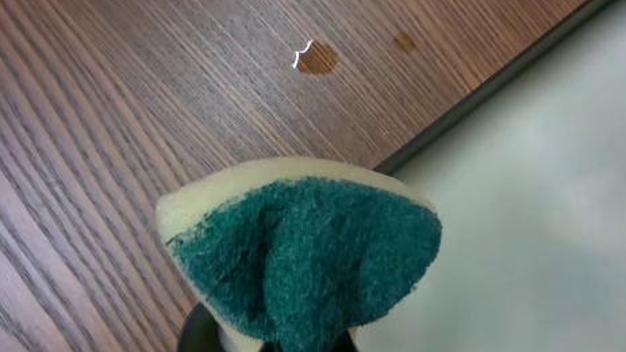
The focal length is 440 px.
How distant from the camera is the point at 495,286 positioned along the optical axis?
0.196m

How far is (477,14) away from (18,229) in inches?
9.36

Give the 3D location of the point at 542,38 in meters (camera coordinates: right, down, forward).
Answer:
(0.108, -0.064, 0.208)

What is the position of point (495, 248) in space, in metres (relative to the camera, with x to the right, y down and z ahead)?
(0.083, 0.033, 0.198)

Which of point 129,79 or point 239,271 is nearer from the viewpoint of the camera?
point 239,271

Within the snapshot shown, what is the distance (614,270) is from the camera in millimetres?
197

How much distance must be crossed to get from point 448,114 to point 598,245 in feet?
0.302

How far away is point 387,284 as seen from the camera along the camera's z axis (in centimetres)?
8.4

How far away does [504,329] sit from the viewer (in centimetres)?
19.5

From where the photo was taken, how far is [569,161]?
0.660ft

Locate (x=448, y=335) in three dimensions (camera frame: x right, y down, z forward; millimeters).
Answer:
(61, 72, 195)

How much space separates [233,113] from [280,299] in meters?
0.142

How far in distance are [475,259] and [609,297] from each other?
0.208 feet

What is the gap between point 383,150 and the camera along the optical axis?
20.5cm

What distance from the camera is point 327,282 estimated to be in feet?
0.258

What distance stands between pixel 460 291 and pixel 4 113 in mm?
227

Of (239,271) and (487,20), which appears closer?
(239,271)

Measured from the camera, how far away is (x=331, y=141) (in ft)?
0.672

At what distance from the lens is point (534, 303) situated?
0.642 feet

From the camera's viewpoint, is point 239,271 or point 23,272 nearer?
point 239,271

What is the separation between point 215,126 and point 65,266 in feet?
0.310
